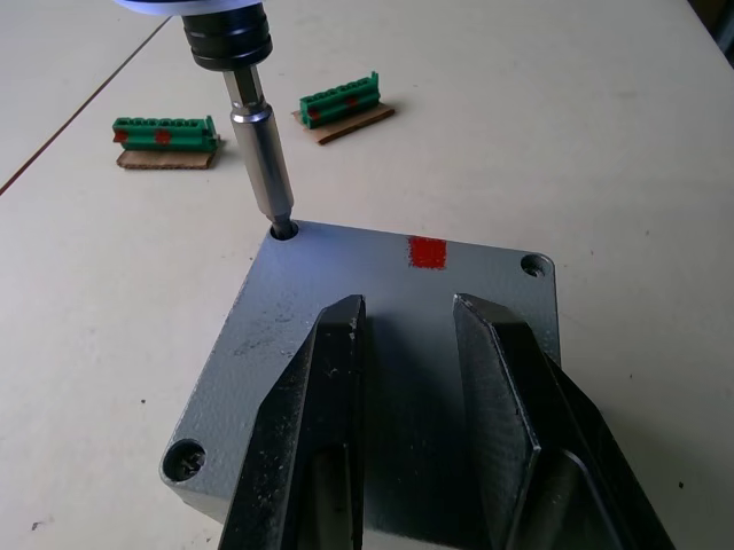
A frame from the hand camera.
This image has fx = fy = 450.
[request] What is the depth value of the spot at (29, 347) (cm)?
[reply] 16
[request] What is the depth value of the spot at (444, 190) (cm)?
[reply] 21
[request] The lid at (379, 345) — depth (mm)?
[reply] 91
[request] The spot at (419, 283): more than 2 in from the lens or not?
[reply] Yes.
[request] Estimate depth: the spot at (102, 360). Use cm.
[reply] 16
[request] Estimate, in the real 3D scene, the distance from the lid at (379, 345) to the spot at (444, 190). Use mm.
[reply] 138
